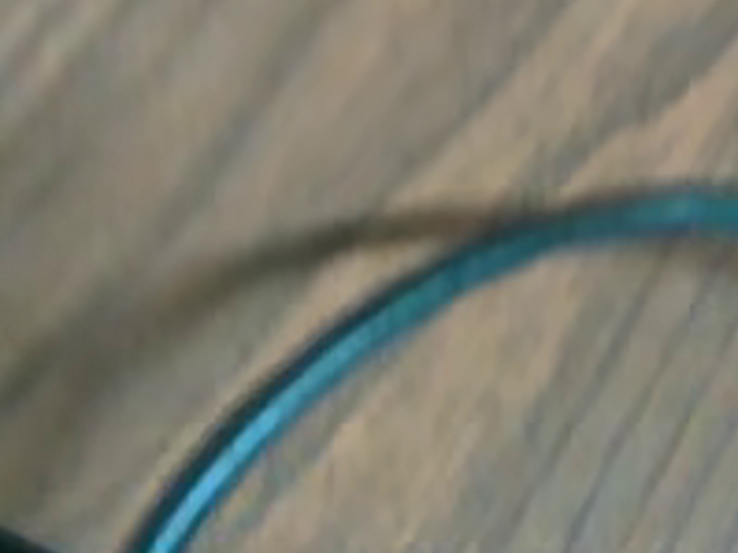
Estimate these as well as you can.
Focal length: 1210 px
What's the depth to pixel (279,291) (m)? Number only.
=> 0.152
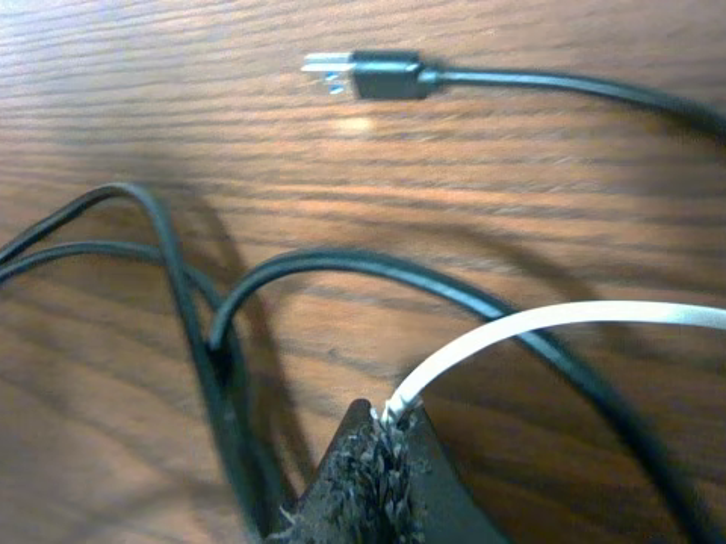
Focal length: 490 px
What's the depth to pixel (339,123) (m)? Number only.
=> 0.140
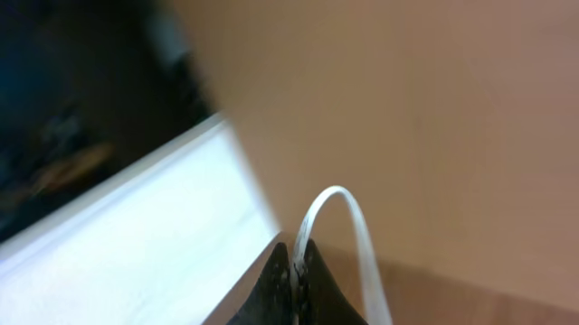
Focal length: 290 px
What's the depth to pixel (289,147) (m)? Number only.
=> 0.614
